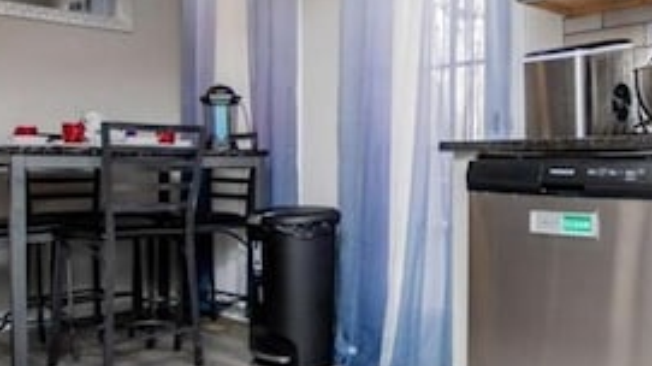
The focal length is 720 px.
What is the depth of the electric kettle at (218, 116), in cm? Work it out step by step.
Edge pixels: (220, 83), (220, 149)
Actual span ~ 34.1 cm
Span in pixels = 149 - 83 = 66 px
Depth = focal length * actual span / span in pixels = 720 * 34.1 / 66 = 372.0 cm
